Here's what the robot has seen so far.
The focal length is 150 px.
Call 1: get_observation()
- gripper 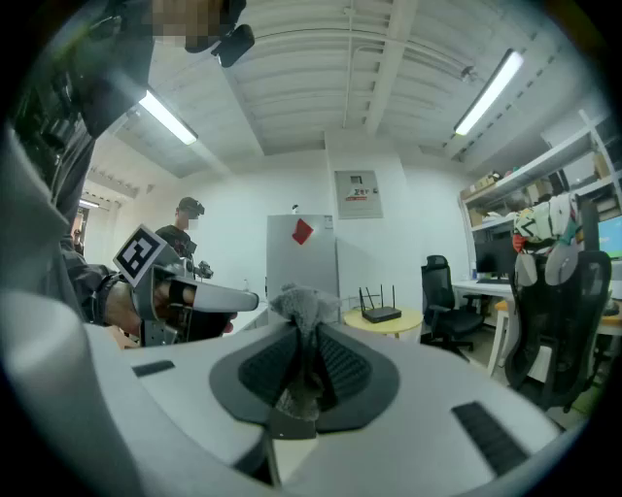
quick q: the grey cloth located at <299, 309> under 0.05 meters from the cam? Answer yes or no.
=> No
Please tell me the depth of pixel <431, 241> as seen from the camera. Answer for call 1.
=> Looks like 1.59 meters.
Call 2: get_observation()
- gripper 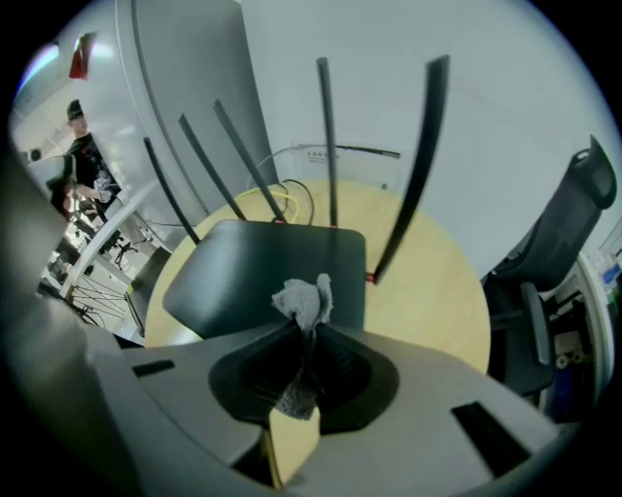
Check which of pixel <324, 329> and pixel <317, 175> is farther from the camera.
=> Pixel <317, 175> is the farther one.
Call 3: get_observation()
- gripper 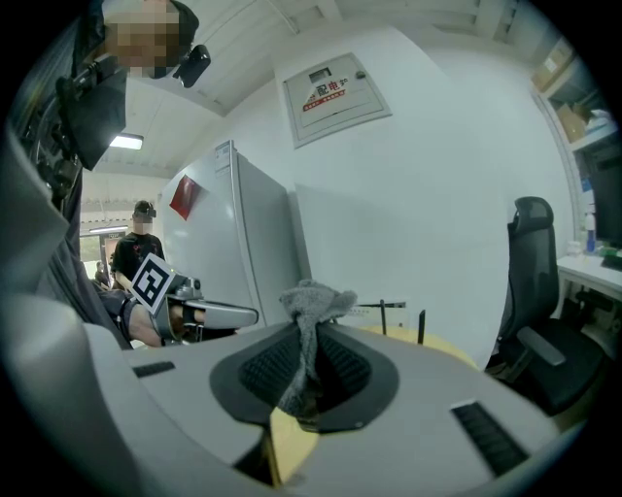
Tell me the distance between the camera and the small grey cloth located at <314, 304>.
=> The camera is 0.10 meters from the small grey cloth located at <314, 304>.
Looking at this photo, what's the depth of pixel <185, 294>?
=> Somewhere near 0.19 meters.
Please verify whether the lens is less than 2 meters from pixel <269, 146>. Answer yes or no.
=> Yes
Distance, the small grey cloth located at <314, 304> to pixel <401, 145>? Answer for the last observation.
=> My estimate is 0.68 meters.
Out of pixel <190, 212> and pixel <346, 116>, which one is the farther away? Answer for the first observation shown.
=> I'd go with pixel <346, 116>.
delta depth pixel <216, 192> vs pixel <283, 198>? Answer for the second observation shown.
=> Just about 0.08 meters.
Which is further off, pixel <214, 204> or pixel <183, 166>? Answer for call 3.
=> Pixel <183, 166>, by depth.
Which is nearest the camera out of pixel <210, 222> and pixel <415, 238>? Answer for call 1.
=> Going with pixel <415, 238>.
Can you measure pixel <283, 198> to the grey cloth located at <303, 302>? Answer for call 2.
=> Approximately 0.29 meters.
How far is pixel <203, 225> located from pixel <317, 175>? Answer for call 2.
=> 0.36 meters
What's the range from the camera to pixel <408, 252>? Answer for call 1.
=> Approximately 1.38 meters.
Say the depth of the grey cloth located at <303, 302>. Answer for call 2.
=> 0.10 meters from the camera.
